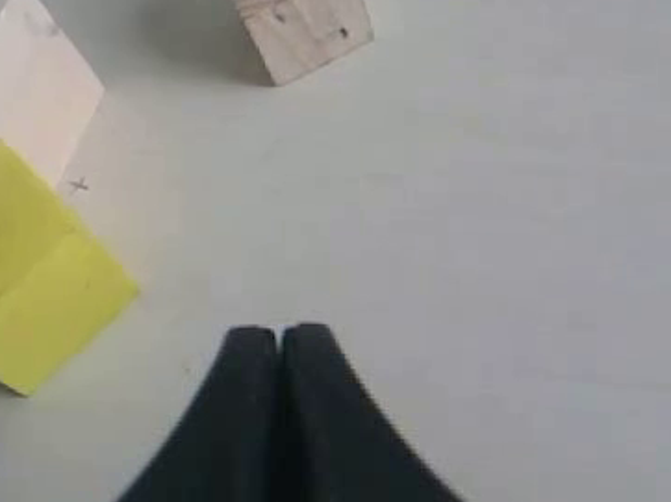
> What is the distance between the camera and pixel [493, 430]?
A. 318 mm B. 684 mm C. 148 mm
A
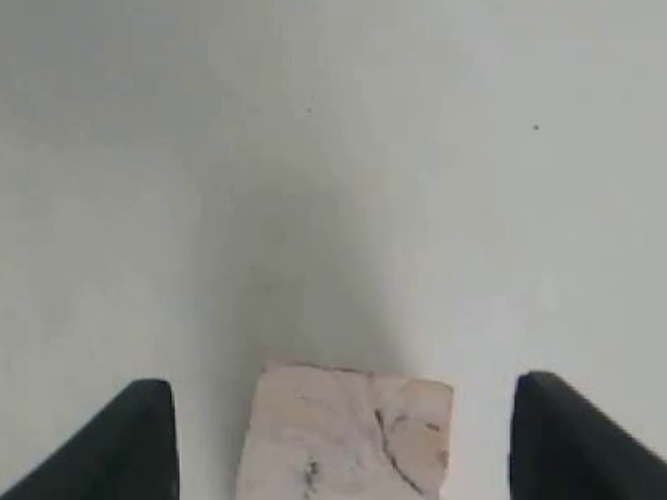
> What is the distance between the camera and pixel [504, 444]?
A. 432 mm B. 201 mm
B
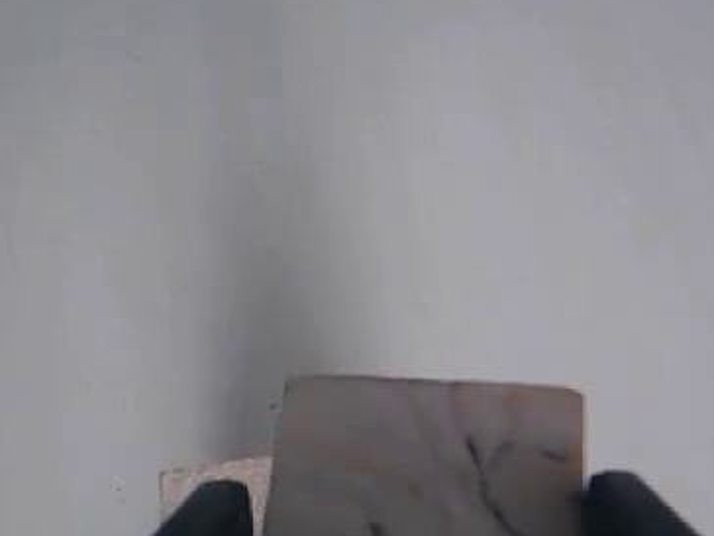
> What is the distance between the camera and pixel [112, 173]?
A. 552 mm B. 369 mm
A
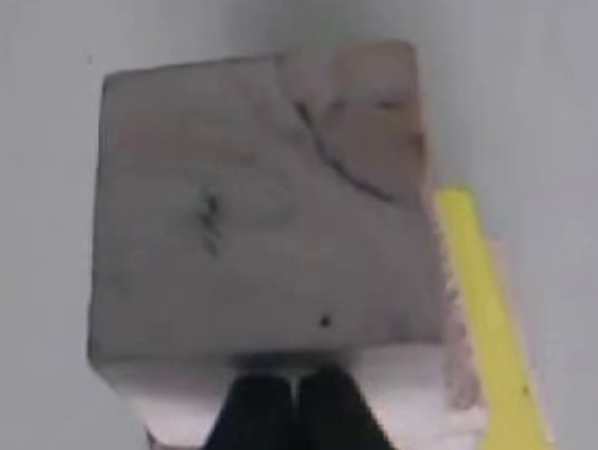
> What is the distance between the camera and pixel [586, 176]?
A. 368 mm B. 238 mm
A
